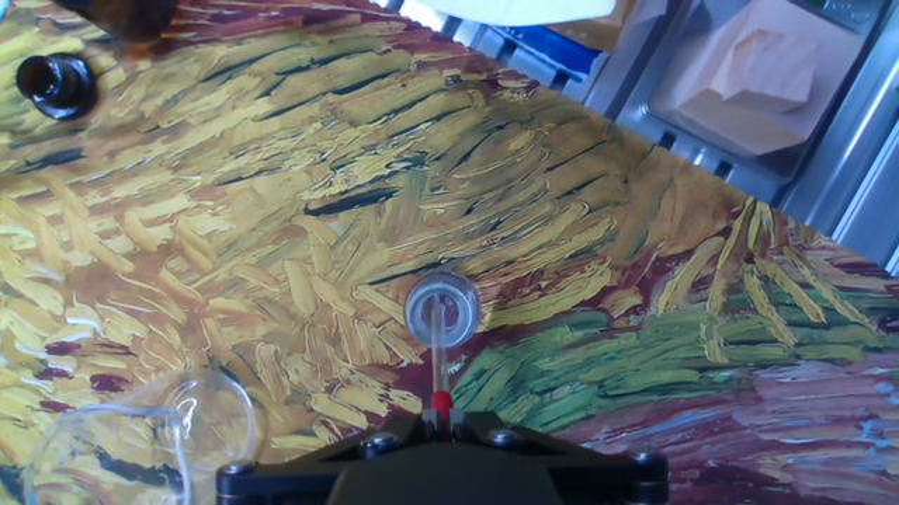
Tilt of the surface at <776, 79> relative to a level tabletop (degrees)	2
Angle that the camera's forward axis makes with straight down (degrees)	3
